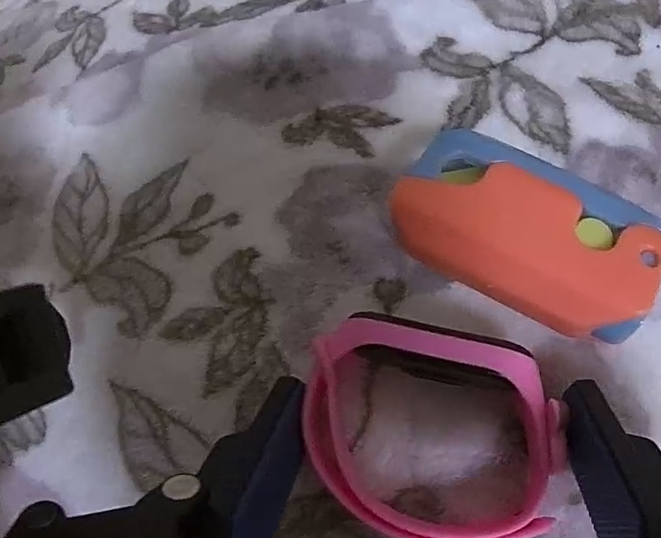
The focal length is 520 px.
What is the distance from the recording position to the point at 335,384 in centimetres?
11.3

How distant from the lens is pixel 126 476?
129 millimetres

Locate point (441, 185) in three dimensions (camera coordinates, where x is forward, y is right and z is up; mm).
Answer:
(124, 27, 20)

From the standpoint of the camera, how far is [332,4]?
0.191 metres

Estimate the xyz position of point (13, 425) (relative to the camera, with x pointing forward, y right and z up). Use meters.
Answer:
(0.141, -0.106, -0.051)

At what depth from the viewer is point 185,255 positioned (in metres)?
0.153

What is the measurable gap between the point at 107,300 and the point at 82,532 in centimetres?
8.9

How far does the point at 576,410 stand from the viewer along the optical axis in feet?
0.323

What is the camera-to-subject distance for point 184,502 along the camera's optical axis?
7.7 centimetres

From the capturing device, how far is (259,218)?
0.154 metres

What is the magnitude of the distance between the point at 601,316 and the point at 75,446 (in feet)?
0.483

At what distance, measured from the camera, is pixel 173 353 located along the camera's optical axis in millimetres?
141

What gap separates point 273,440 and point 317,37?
13.7 cm

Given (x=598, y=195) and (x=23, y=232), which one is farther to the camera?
(x=23, y=232)

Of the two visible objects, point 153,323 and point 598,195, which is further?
point 153,323

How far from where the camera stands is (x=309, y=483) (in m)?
0.120

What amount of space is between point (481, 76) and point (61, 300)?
16.0 cm

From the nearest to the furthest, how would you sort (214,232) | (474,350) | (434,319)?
(474,350) < (434,319) < (214,232)

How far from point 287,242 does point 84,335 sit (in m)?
0.072

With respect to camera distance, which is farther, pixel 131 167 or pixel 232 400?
pixel 131 167

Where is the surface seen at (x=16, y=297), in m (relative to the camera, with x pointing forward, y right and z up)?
(0.073, -0.052, -0.005)

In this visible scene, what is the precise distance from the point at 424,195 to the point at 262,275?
52mm

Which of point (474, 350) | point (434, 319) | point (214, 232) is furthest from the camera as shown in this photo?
point (214, 232)
